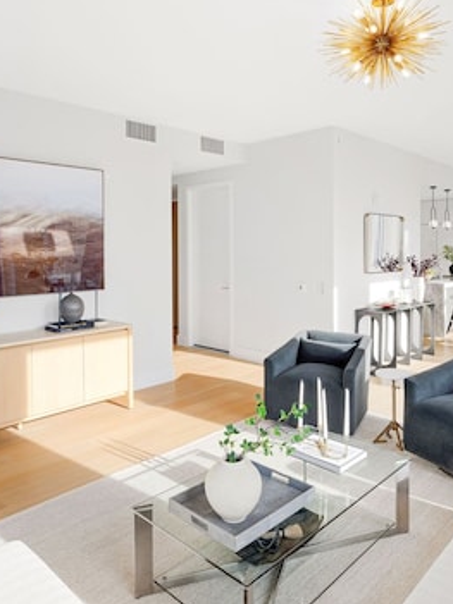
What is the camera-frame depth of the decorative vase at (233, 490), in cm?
196.6
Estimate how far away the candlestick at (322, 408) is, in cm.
258.8
